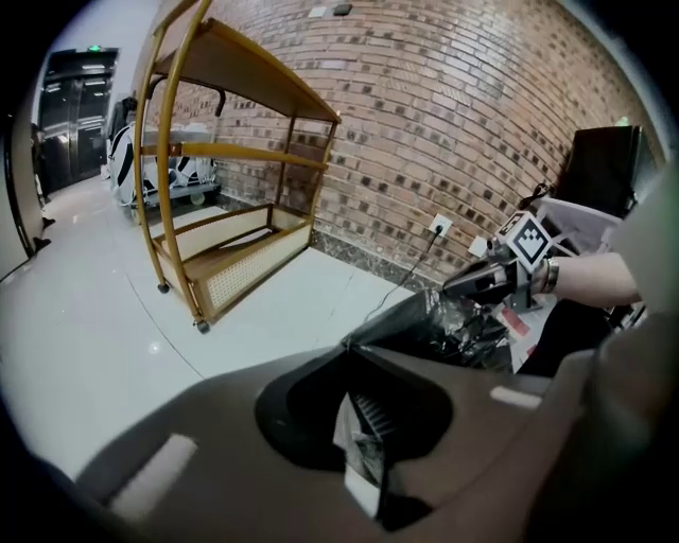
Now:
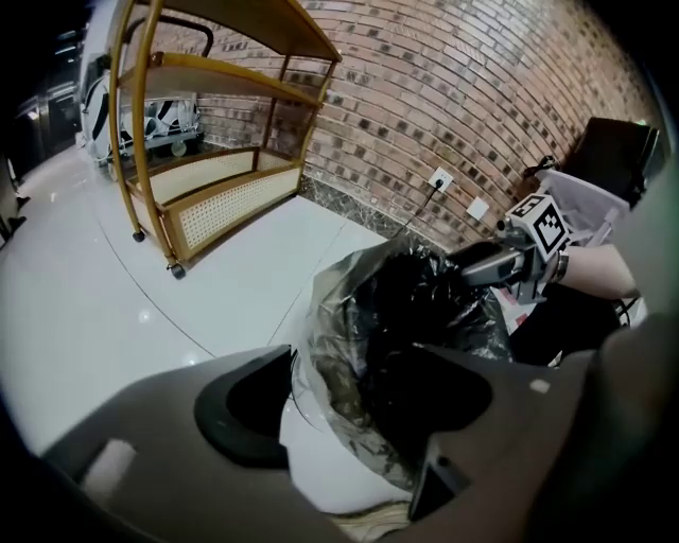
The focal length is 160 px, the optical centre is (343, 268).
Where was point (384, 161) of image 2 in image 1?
[386, 214]
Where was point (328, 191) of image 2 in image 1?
[337, 243]
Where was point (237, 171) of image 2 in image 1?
[253, 226]
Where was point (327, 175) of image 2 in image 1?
[335, 229]
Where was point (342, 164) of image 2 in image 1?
[348, 219]
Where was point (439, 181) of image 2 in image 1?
[439, 227]
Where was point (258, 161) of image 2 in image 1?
[272, 217]
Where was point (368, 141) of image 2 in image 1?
[371, 197]
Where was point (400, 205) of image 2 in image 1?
[404, 252]
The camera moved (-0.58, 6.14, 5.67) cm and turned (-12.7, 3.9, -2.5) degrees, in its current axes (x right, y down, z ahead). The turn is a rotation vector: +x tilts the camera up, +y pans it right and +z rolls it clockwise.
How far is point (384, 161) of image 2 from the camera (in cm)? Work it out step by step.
Same point in image 1: (386, 214)
Lens distortion: too large to triangulate
Depth by eye ≈ 63.8 cm
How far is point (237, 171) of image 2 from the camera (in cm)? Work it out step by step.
Same point in image 1: (253, 226)
Lens distortion: too large to triangulate
Depth by eye ≈ 62.7 cm
